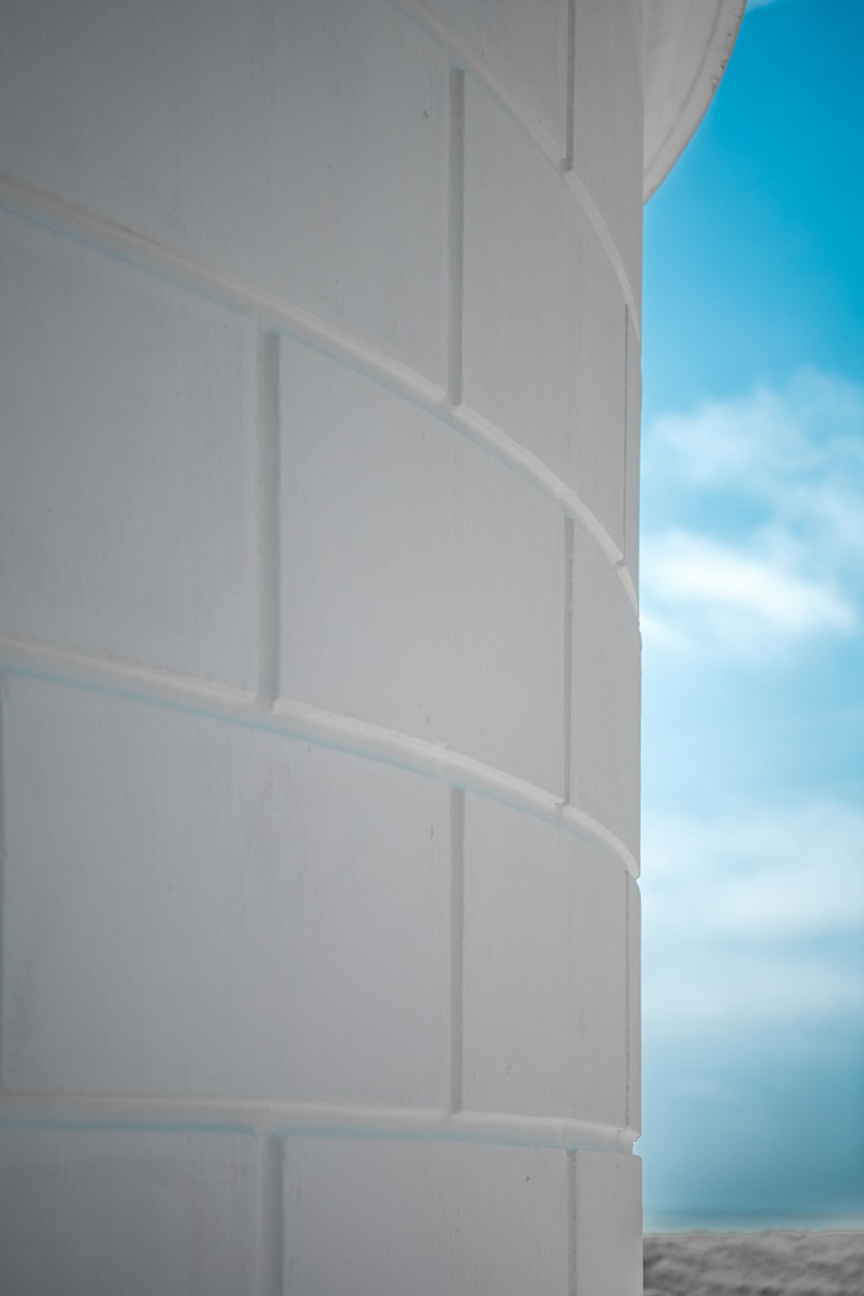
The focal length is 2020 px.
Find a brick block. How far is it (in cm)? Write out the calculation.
Location: (542, 314)
Opposite edges: (475, 85), (619, 543)
Apparent size = √((619 − 475)² + (543 − 85)²) = 480 px
Physical size ≈ 50.0 cm
Distance from the camera = focal length × physical size ÷ apparent size = 2020 × 50.0 ÷ 480 = 210.4 cm
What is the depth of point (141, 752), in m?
1.656
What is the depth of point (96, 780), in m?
1.631
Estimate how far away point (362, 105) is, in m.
1.876
